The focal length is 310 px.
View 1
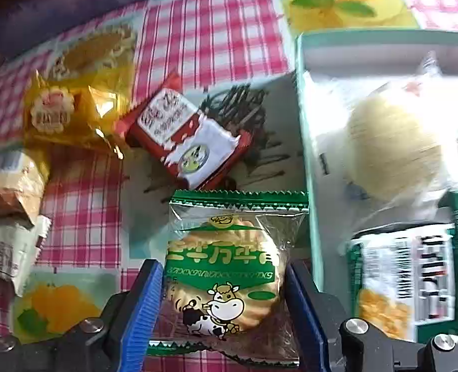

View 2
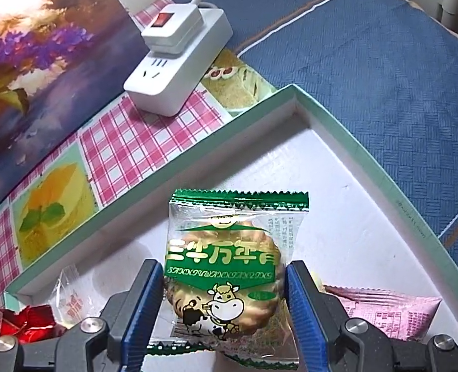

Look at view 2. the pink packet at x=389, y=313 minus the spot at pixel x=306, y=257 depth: -5.6 cm
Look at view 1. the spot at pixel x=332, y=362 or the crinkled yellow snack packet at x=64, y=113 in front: the spot at pixel x=332, y=362
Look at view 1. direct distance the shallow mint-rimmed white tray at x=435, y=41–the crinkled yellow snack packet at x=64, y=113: 26.0 cm
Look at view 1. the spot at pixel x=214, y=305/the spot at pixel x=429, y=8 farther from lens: the spot at pixel x=429, y=8
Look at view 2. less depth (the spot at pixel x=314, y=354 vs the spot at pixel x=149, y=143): the spot at pixel x=314, y=354
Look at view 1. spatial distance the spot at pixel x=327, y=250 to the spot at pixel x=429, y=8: 22.7 cm
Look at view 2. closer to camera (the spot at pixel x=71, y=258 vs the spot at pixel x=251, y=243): the spot at pixel x=251, y=243
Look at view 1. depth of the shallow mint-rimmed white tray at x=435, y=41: 15.7 cm
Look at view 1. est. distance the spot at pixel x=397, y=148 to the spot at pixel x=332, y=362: 10.1 cm
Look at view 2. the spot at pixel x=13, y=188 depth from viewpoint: 29.3 cm
